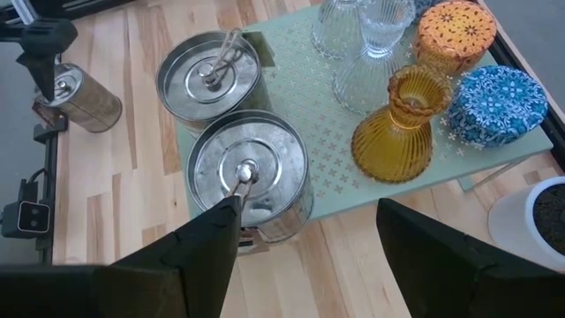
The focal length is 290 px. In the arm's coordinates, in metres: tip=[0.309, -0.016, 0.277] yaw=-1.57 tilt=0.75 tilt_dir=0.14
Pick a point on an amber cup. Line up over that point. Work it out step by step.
Amber cup: pixel (402, 132)
Going straight down, the gripper lands at: (318, 255)
Offset right in the picture ≈ 0.065 m
Offset up in the picture ≈ 0.071 m
Picture right, in the arm's axes = (cos(yaw), sin(yaw)) = (cos(-1.57), sin(-1.57)) = (0.001, -1.000)
Picture up, in the arm's axes = (-sin(yaw), cos(yaw)) = (1.000, 0.001)
Move = offset right × picture right + offset up × picture up = 0.065 × (0.001, -1.000) + 0.071 × (1.000, 0.001) = (0.071, -0.065) m
New position = tip + move = (0.309, -0.016) + (0.071, -0.065) = (0.380, -0.081) m
Length of the move = √(0.071² + (-0.065)²) = 0.096 m
Already lined up (within 0.02 m)? 0.096 ≥ 0.02, so no
